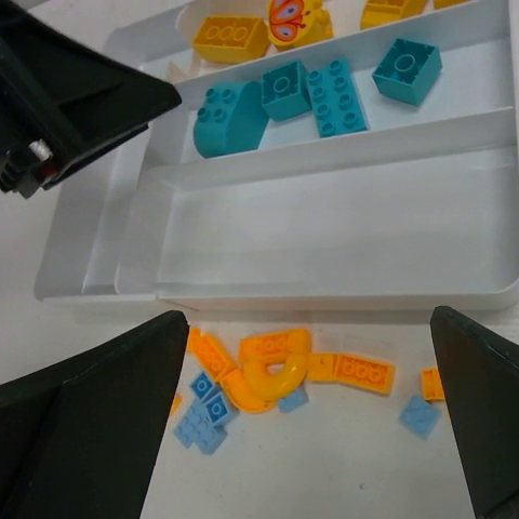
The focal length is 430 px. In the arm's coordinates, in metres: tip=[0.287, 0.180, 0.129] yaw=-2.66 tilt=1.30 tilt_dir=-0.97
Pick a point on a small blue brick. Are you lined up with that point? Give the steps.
Small blue brick: at (421, 415)
Going straight down, the gripper lands at: (392, 362)
Gap right in the picture: about 0.012 m
Gap up in the picture: about -0.028 m
Picture right, in the arm's axes = (cos(yaw), sin(yaw)) = (cos(-2.66), sin(-2.66)) = (-0.886, -0.463)
Picture up, in the arm's axes = (-sin(yaw), cos(yaw)) = (0.463, -0.886)
Move = gap right * picture right + gap up * picture up = 0.012 * (-0.886, -0.463) + (-0.028) * (0.463, -0.886) = (-0.024, 0.019) m
Goal = tip + move = (0.287, 0.180) + (-0.024, 0.019) = (0.263, 0.199) m
Length of the move = sqrt((-0.024)^2 + 0.019^2) = 0.031 m
Lined up (within 0.02 m)? 0.031 >= 0.02, so no
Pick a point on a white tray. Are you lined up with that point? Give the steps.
White tray: at (397, 215)
Going straight down, the gripper lands at: (392, 362)
Gap right in the picture: about 0.010 m
Gap up in the picture: about 0.090 m
Picture right, in the arm's axes = (cos(yaw), sin(yaw)) = (cos(-2.66), sin(-2.66)) = (-0.886, -0.463)
Picture up, in the arm's axes = (-sin(yaw), cos(yaw)) = (0.463, -0.886)
Move = gap right * picture right + gap up * picture up = 0.010 * (-0.886, -0.463) + 0.090 * (0.463, -0.886) = (0.033, -0.084) m
Goal = tip + move = (0.287, 0.180) + (0.033, -0.084) = (0.320, 0.096) m
Length of the move = sqrt(0.033^2 + (-0.084)^2) = 0.090 m
Lined up (within 0.02 m)? 0.090 >= 0.02, so no
